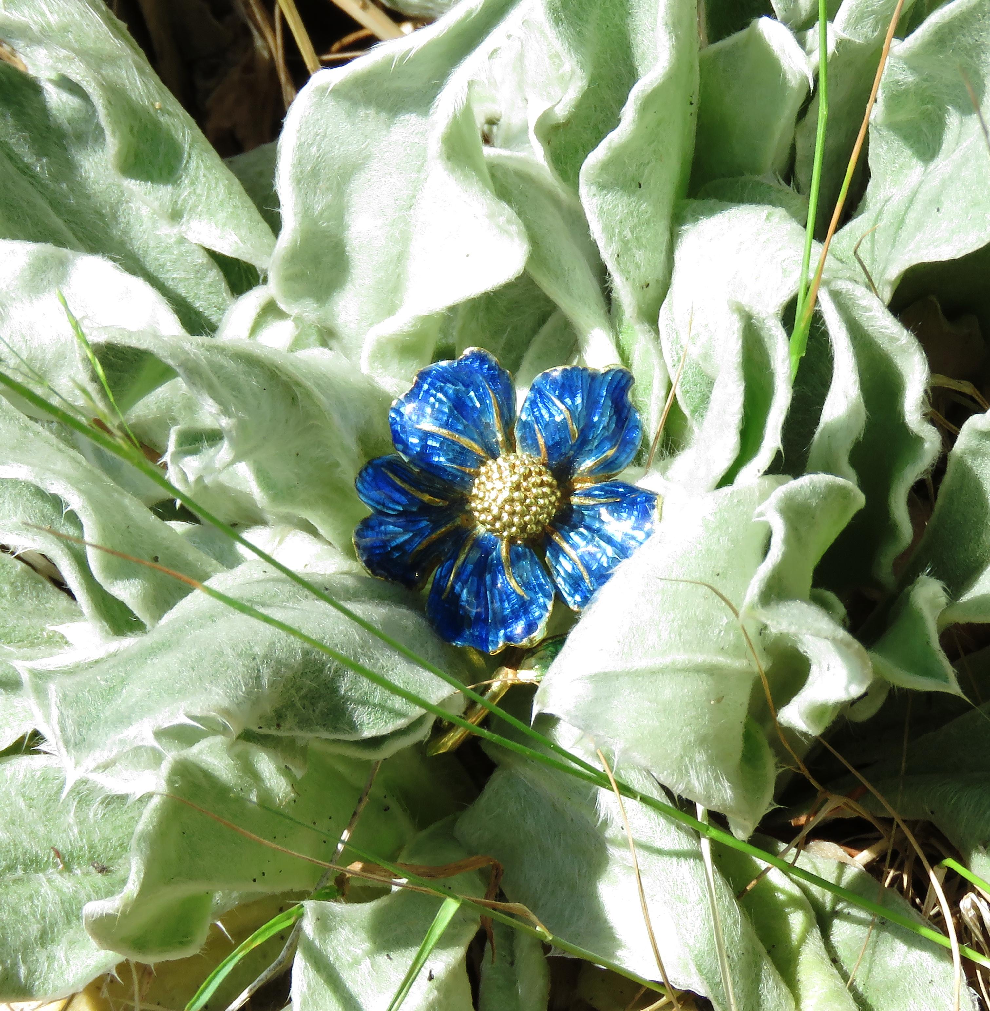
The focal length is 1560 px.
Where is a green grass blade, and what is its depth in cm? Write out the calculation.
Position in the image: (96, 366)
Edges: (58, 289), (137, 449)
Apparent span = sqrt((137 - 58)**2 + (449 - 289)**2) = 178 px
Real span ~ 2.1 cm
Depth = focal length * real span / apparent span = 1560 * 2.1 / 178 = 18.4 cm
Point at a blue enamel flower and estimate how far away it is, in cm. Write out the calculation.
Position in the image: (505, 496)
Edges: (403, 584), (630, 375)
Apparent span = sqrt((630 - 403)**2 + (584 - 375)**2) = 309 px
Real span ~ 3.9 cm
Depth = focal length * real span / apparent span = 1560 * 3.9 / 309 = 19.7 cm
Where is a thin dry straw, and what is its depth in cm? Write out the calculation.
Position in the image: (426, 885)
Edges: (165, 794), (656, 988)
Apparent span = sqrt((656 - 165)**2 + (988 - 794)**2) = 528 px
Real span ~ 6.5 cm
Depth = focal length * real span / apparent span = 1560 * 6.5 / 528 = 19.2 cm
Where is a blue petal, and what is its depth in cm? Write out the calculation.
Position in the image: (455, 416)
Edges: (417, 464), (499, 364)
Apparent span = sqrt((499 - 417)**2 + (464 - 364)**2) = 129 px
Real span ~ 1.6 cm
Depth = focal length * real span / apparent span = 1560 * 1.6 / 129 = 19.3 cm
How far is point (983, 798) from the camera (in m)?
0.200
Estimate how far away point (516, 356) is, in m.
0.225
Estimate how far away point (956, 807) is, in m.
0.202
